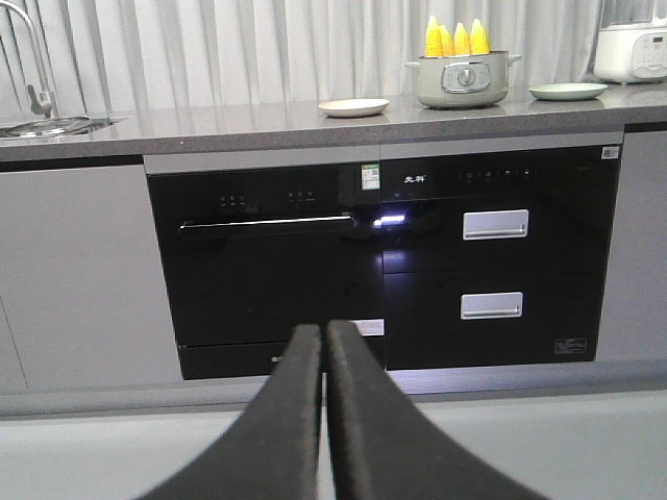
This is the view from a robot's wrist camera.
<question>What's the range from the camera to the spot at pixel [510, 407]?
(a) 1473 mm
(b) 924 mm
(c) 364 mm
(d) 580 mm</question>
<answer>(a)</answer>
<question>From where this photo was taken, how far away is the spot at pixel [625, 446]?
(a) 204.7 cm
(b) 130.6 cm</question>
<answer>(b)</answer>
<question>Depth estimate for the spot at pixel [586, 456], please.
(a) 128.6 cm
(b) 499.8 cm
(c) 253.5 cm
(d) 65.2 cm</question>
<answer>(a)</answer>
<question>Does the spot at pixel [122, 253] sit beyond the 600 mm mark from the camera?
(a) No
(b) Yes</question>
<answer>(b)</answer>
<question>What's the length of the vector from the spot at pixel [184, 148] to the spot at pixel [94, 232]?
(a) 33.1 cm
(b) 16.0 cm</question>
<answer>(a)</answer>
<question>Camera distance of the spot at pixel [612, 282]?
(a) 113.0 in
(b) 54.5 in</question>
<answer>(b)</answer>
